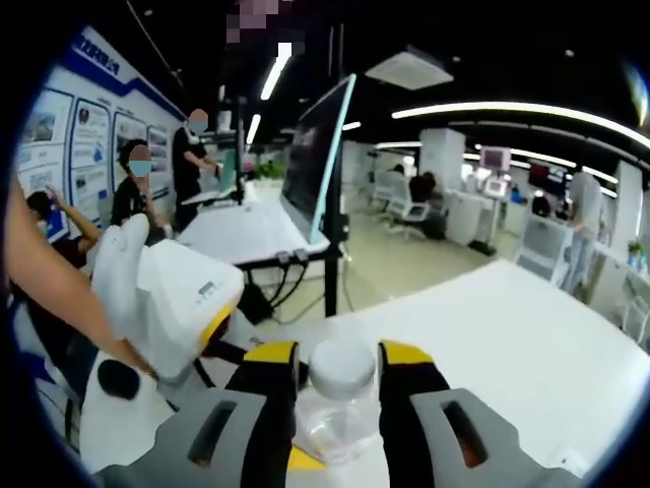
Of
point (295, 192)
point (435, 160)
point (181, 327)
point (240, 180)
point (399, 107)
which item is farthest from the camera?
point (435, 160)

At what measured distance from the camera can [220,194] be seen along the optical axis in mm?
1096

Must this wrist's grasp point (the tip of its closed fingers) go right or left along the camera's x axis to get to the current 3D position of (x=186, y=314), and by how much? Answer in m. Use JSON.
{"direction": "left", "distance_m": 0.072}

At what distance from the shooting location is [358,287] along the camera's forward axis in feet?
6.279

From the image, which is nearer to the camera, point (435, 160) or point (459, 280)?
point (459, 280)

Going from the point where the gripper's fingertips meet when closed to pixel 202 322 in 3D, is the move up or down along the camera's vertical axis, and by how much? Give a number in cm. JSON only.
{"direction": "up", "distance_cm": 2.3}

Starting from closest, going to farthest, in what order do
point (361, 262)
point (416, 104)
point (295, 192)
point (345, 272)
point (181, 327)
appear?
point (181, 327)
point (295, 192)
point (345, 272)
point (361, 262)
point (416, 104)

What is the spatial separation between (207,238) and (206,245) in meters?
0.033

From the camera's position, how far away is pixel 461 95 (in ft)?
9.365

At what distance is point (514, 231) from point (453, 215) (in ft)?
7.210

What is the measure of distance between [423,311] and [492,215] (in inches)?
130.11

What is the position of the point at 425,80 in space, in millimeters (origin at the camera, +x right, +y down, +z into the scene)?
(1303, -2426, 2219)

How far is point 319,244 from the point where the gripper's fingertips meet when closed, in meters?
0.182

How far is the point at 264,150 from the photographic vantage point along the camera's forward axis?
15.191 feet

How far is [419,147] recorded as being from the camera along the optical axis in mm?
4965

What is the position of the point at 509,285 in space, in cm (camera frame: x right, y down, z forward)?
(50.1, 10.7, 46.4)

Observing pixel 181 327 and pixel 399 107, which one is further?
pixel 399 107

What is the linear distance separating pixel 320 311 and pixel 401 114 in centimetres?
500.0

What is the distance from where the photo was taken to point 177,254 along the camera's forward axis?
3.26 inches

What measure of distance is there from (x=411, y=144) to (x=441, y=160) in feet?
3.057

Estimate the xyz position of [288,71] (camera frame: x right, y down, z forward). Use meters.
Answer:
(-0.812, -3.091, 2.771)

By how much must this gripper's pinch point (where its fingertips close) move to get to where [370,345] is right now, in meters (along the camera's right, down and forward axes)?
(0.043, 0.097, 0.183)

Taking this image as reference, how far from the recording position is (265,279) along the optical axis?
1828 millimetres

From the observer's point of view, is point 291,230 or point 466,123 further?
point 466,123

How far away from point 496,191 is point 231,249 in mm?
3268

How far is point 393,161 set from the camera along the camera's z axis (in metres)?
4.879

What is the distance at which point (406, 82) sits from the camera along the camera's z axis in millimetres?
2437
